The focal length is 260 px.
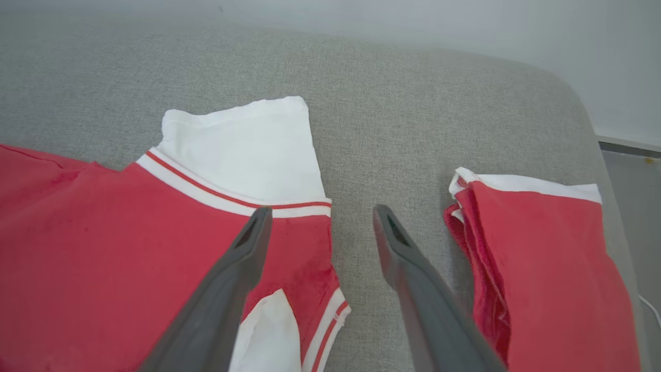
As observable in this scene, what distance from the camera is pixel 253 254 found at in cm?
8.4

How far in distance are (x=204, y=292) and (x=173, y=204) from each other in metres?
0.161

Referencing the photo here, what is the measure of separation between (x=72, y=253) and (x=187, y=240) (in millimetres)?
86

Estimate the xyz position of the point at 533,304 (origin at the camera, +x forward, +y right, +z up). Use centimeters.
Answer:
(15.4, 12.8, -6.4)

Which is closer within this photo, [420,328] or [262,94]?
[420,328]

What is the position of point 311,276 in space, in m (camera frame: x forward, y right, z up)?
(0.184, -0.015, -0.053)

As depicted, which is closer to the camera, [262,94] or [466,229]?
[466,229]

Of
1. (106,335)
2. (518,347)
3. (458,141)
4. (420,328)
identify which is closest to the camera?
(420,328)

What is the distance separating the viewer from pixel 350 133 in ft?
0.772

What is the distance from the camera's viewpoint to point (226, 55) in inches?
10.30

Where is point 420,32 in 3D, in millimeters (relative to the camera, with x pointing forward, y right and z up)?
(426, 153, 294)

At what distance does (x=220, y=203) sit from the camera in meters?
0.201

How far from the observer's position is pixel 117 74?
244 mm

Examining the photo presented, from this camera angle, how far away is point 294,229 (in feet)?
0.630

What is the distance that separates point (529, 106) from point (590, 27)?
288 mm

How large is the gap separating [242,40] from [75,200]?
0.221 m

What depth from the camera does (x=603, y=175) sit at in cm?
26.1

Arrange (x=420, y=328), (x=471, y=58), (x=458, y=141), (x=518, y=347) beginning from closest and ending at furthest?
(x=420, y=328) < (x=518, y=347) < (x=458, y=141) < (x=471, y=58)

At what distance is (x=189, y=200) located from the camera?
20.0cm

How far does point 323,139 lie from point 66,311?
233 millimetres

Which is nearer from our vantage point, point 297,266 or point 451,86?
point 297,266

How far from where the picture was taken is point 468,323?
62 millimetres

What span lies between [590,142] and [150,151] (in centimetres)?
45.2
